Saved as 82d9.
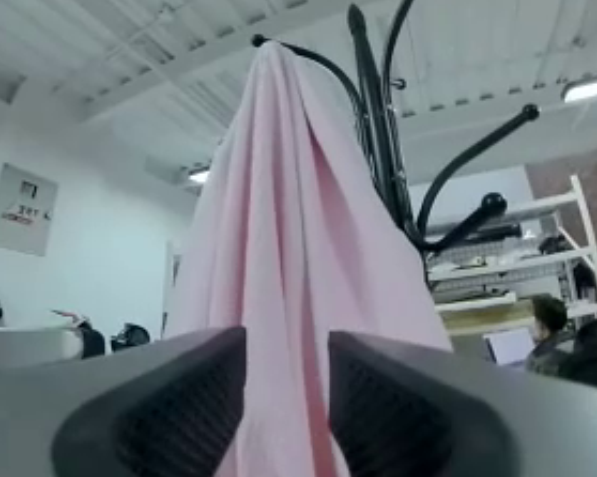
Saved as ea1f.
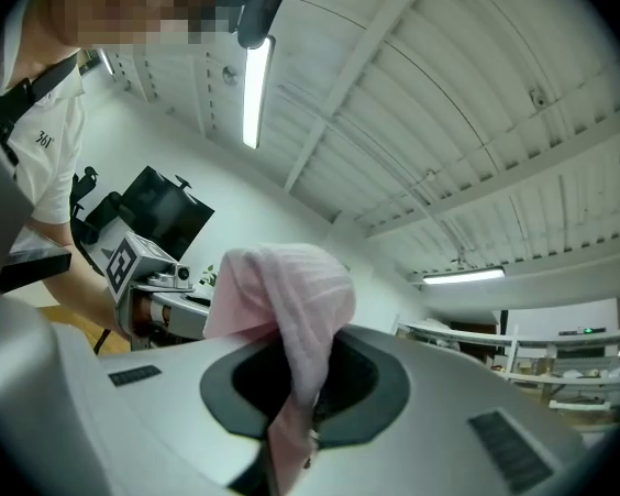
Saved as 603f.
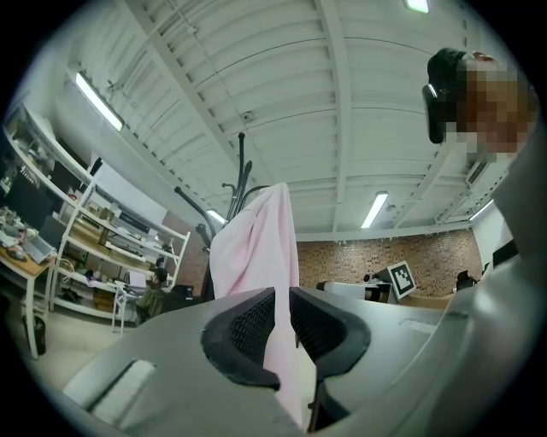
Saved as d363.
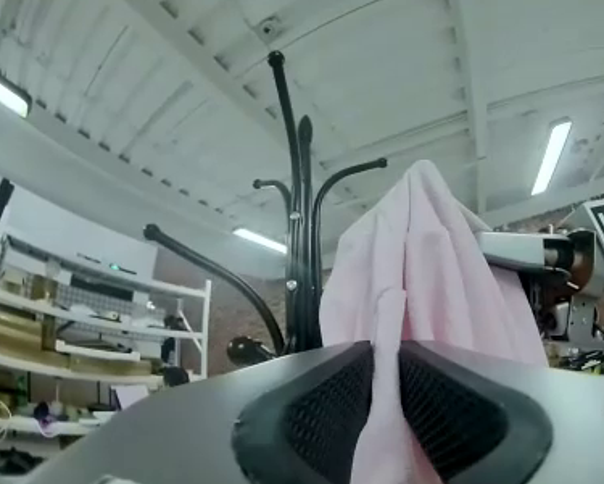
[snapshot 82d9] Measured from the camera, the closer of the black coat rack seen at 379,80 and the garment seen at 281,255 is the garment.
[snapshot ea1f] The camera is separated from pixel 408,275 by 10.6 ft.
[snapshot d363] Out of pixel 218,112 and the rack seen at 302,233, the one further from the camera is pixel 218,112.
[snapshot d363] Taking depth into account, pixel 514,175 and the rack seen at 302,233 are 10.1 ft apart.
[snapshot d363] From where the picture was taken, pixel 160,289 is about 7.9 ft away.
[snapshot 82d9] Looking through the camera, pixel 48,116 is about 6.8 ft away.
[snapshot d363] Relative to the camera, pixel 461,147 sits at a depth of 6.0 ft.
